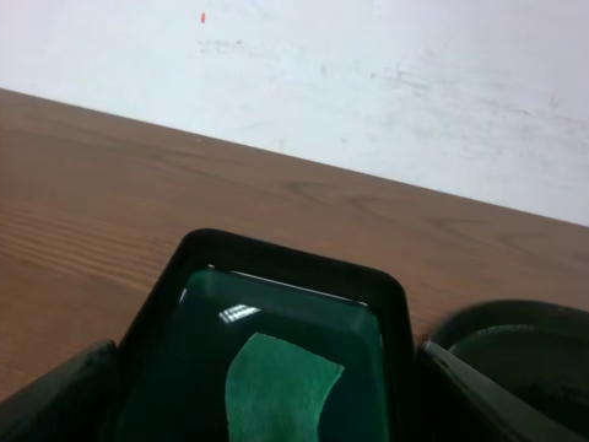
In gripper-forward terms, how far away is the green sponge from the tips?
10.8 cm

The green sponge sideways from the fingers: how far?
1.0 cm to the right

In the wrist-mounted camera's picture, how far above or below the tool's aim does the green sponge appear?
12.5 cm down

